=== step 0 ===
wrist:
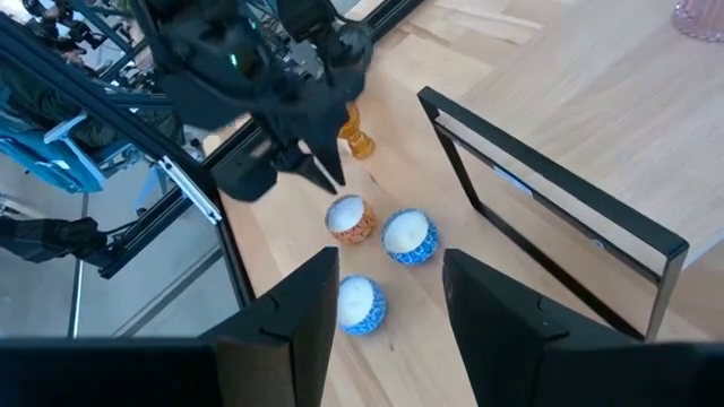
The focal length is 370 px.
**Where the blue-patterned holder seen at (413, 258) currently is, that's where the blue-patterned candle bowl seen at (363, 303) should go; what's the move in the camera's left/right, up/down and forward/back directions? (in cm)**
5.4 cm right, 4.6 cm up, 1.1 cm forward.

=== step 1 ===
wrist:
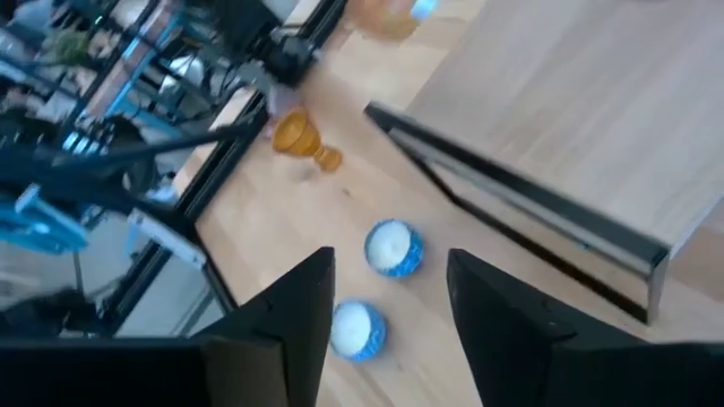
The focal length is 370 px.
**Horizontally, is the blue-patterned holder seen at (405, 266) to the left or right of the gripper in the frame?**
Right.

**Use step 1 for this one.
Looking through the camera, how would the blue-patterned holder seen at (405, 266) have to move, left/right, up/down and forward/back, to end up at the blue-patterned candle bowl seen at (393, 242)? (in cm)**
1.2 cm left, 2.4 cm up, 1.6 cm forward.

